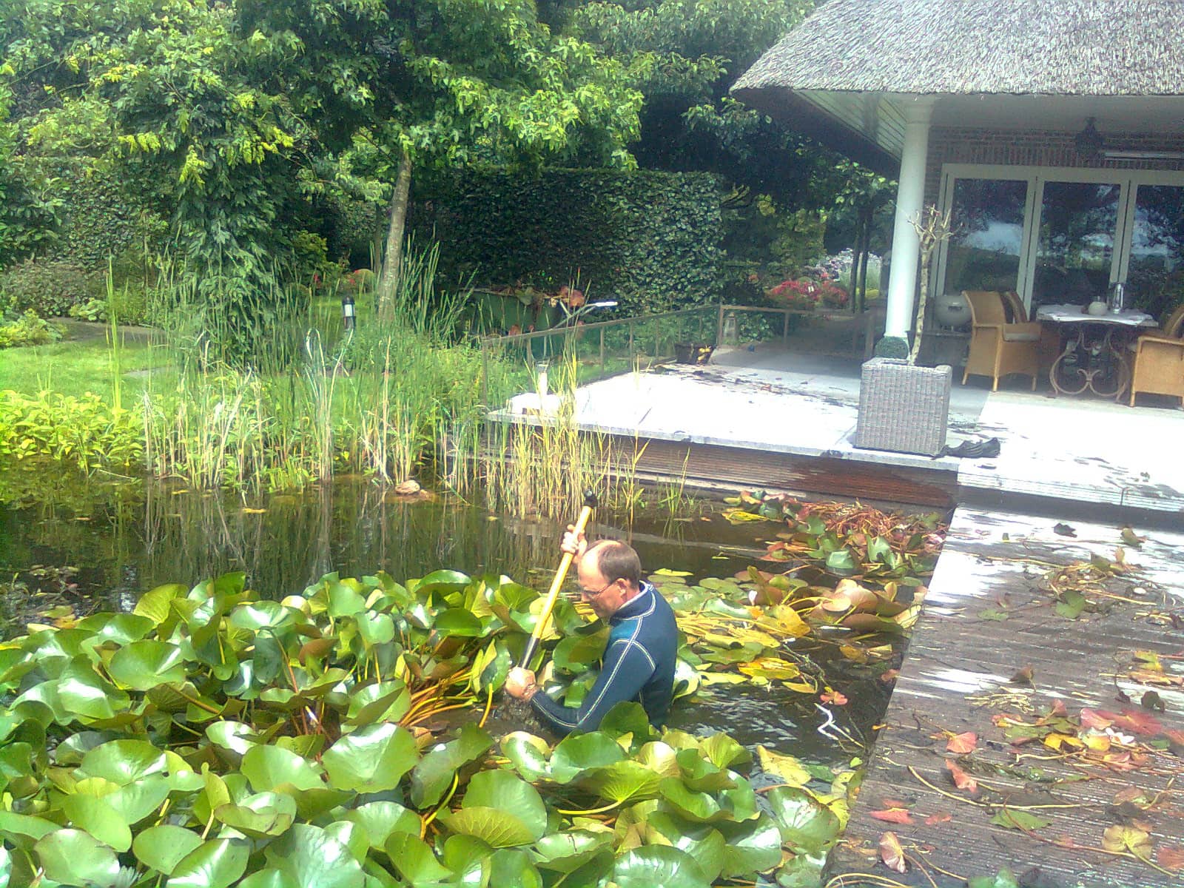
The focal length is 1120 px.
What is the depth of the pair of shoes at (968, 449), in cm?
645.7
